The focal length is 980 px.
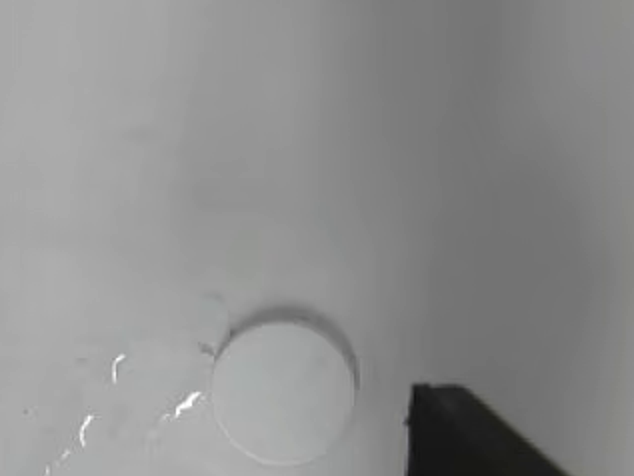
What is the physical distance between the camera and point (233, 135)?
265 mm

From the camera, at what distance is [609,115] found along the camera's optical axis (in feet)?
0.865

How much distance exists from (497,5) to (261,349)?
0.109 meters

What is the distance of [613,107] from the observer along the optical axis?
264 millimetres

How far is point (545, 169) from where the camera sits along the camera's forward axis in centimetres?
26.4

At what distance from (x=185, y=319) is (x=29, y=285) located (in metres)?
0.045

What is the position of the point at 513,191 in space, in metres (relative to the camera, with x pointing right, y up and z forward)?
(0.051, 0.012, 0.264)

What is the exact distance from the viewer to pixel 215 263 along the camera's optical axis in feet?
0.872

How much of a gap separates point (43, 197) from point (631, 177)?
0.155 meters

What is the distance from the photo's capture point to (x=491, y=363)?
0.870 ft

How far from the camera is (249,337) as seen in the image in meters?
0.263

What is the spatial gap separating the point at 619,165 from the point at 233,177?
99 millimetres

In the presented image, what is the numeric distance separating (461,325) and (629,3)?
0.092 meters

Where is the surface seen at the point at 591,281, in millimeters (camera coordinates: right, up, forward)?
(70, -11, 265)

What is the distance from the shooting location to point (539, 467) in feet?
0.329

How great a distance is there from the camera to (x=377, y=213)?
26.5 centimetres

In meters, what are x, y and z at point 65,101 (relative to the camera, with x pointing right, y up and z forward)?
(-0.069, 0.038, 0.265)

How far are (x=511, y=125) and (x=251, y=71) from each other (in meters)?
0.069
